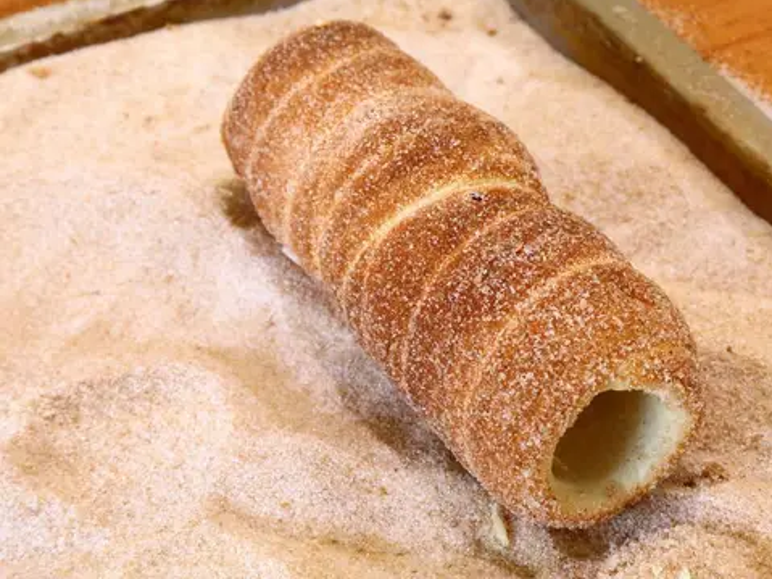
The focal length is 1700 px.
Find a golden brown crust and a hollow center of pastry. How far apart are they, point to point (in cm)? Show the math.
Golden brown crust: pixel (455, 263), depth ~ 55.9 cm
Hollow center of pastry: pixel (614, 447), depth ~ 56.4 cm
Gap across the image ~ 8.1 cm
Depth gap = 56.4 - 55.9 = 0.5 cm
Straight-line distance = sqrt(gap across the image**2 + depth gap**2) = sqrt(8.1**2 + 0.5**2) = 8.1 cm
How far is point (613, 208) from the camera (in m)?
0.708
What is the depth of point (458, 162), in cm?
59.2
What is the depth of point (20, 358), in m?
0.636
